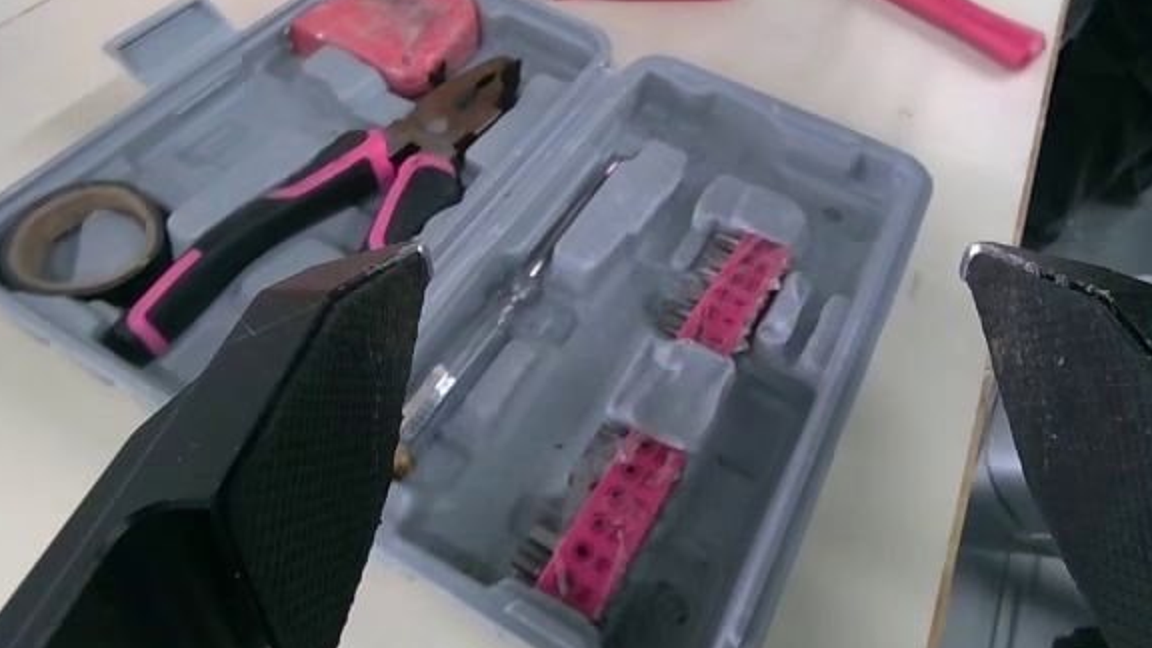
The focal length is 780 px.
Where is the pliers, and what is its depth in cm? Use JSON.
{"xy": [407, 159], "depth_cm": 26.4}
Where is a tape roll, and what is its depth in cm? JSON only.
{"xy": [51, 219], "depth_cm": 22.9}
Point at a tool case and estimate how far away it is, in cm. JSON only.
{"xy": [237, 111], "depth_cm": 27.2}
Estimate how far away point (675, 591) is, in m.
0.191
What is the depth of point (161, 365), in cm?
20.9
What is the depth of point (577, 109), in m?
0.278
